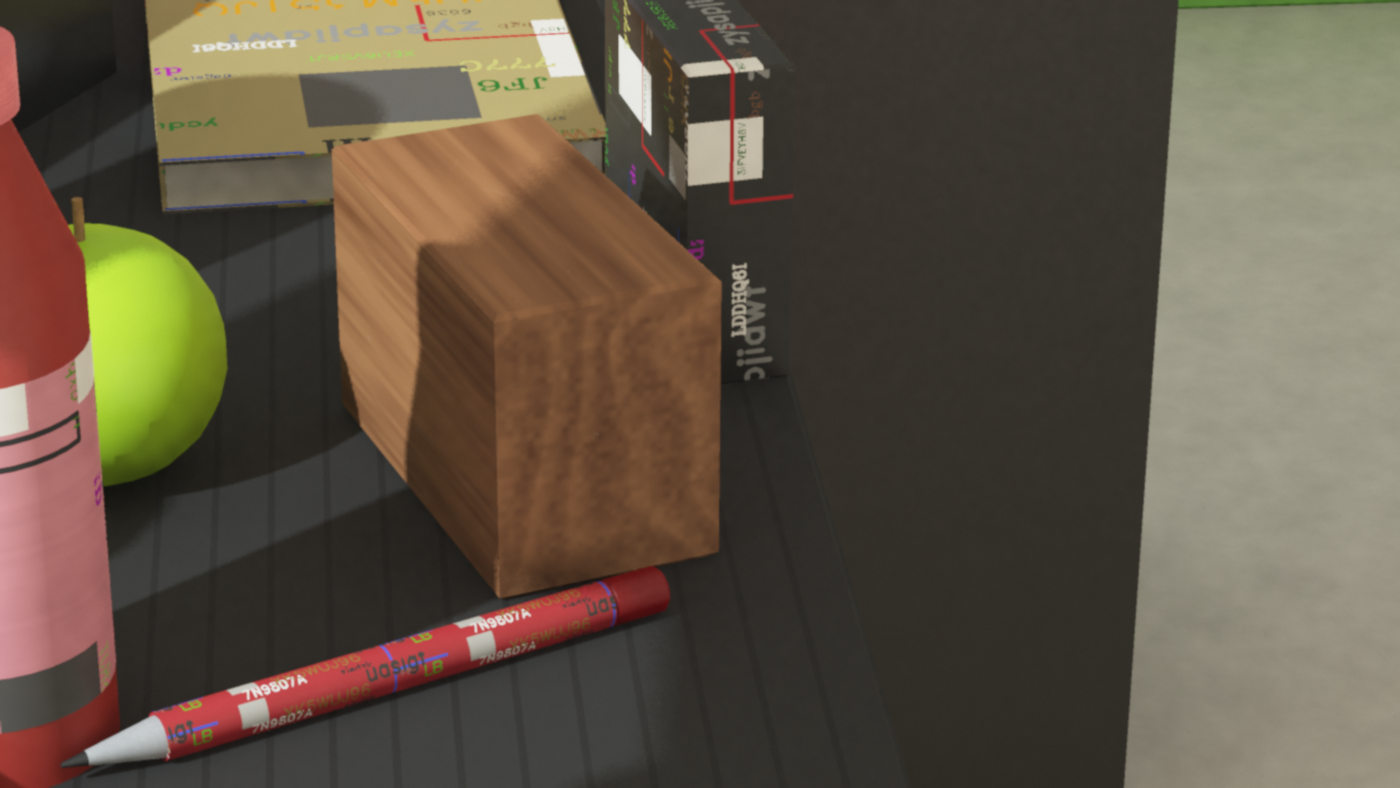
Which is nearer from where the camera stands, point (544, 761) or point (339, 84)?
point (544, 761)

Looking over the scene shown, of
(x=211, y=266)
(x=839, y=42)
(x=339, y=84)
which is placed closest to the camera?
(x=211, y=266)

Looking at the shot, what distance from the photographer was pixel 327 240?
0.976 meters

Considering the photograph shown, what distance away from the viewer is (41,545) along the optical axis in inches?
27.83

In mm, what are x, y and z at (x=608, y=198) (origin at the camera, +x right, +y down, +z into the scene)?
(-21, -45, 826)

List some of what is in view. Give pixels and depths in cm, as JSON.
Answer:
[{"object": "block", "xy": [529, 352], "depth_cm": 77.5}, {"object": "box", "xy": [710, 156], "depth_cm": 86.9}]

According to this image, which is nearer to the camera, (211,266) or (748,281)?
(748,281)

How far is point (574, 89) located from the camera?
103.5 centimetres

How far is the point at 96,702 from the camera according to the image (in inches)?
28.87

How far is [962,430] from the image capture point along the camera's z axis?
7.436 feet

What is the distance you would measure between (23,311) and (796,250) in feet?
5.013

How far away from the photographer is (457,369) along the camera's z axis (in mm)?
797

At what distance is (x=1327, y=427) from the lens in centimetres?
292.5

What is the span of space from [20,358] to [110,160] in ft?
1.132

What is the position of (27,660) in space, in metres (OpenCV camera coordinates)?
(-0.134, 0.053, 0.715)

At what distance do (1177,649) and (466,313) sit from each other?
1.874 meters

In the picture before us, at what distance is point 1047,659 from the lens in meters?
2.348

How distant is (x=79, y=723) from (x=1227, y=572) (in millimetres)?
2046
